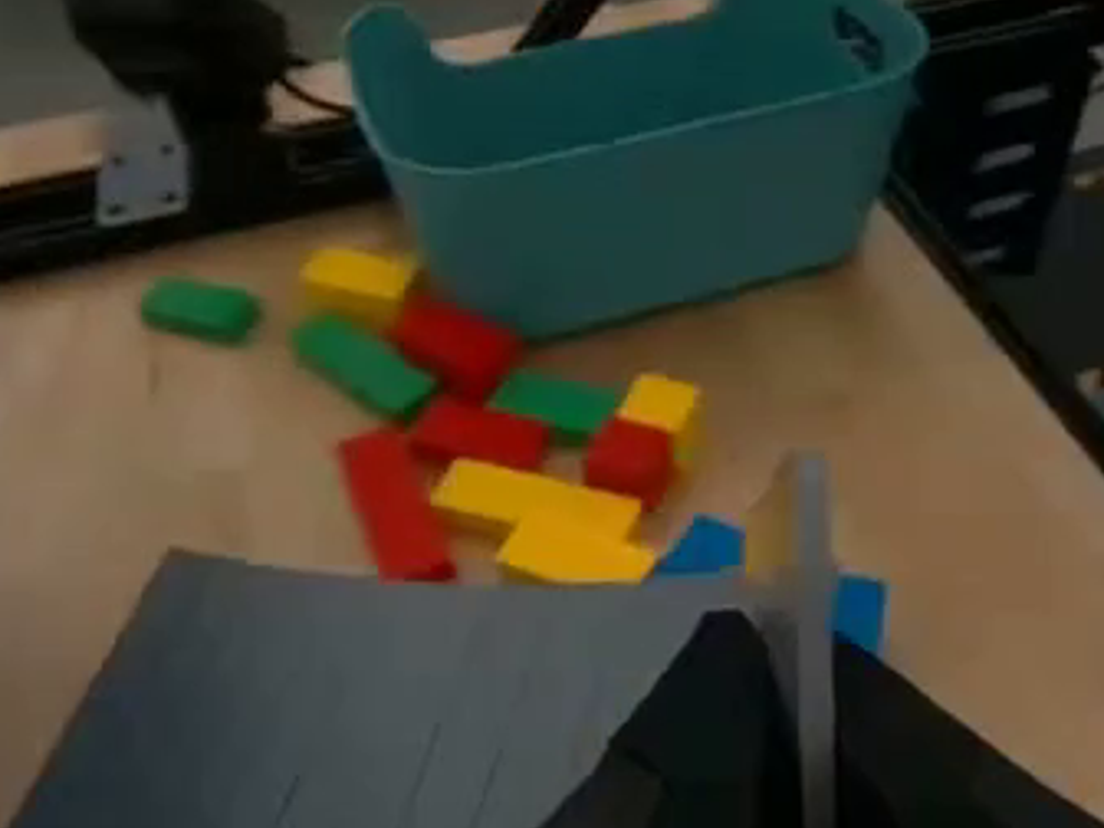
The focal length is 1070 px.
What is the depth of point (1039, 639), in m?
0.439
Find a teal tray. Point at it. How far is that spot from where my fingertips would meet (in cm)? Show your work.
Where the fingertips would meet: pixel (772, 668), depth ~ 11.0 cm
Teal tray: pixel (635, 172), depth ~ 49.5 cm
Forward = object depth - fingertip depth = 49.5 - 11.0 = 38.5 cm
Right of the fingertips ~ -2.8 cm
Down from the fingertips ~ -16.3 cm
Distance = sqrt(forward**2 + right**2 + down**2) = sqrt(38.5**2 + (-2.8)**2 + (-16.3)**2) = 41.9 cm
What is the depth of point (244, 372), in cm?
56.0
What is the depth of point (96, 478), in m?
0.515
